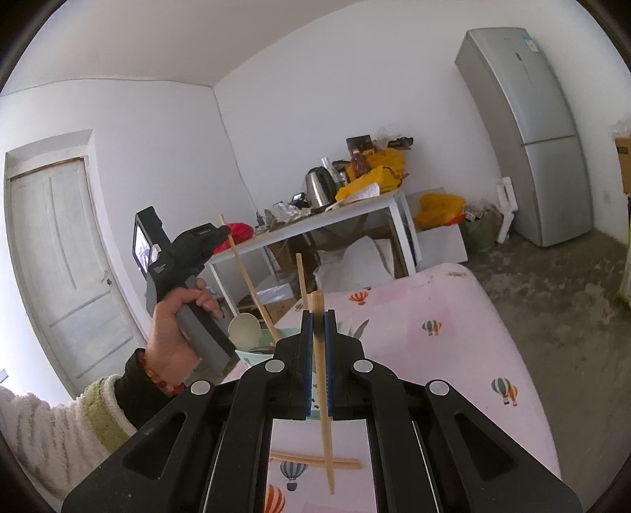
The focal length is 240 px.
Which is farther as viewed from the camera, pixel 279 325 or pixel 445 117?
pixel 445 117

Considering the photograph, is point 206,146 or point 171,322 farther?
point 206,146

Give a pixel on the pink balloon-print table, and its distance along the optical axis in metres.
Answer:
(454, 347), 0.334 metres

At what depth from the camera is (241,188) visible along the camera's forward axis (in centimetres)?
242.8

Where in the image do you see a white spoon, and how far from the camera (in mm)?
[245, 330], 338 mm

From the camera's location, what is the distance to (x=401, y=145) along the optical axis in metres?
1.609

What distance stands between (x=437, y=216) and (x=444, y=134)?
0.713 meters

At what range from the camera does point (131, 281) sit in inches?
49.21

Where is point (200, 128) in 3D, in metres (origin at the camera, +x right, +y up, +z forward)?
(-1.273, 1.356, 2.016)

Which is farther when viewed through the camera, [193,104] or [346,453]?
[193,104]

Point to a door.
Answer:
(59, 257)

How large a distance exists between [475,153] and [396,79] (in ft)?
2.986

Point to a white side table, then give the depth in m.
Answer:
(313, 222), 0.979 m

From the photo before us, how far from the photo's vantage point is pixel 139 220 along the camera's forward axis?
22.3 cm

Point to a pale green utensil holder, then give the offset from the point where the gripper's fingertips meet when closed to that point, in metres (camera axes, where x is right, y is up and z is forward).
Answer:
[252, 357], offset (-0.096, -0.097, 0.171)

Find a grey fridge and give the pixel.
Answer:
(532, 134)

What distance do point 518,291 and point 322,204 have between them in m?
1.148

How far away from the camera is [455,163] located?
1666 mm

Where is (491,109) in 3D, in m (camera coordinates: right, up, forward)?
(1.214, 1.076, 1.178)

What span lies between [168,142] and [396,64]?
211.1cm

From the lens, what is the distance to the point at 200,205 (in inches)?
75.65

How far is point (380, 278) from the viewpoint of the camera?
4.843ft

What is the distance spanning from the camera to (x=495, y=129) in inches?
50.21
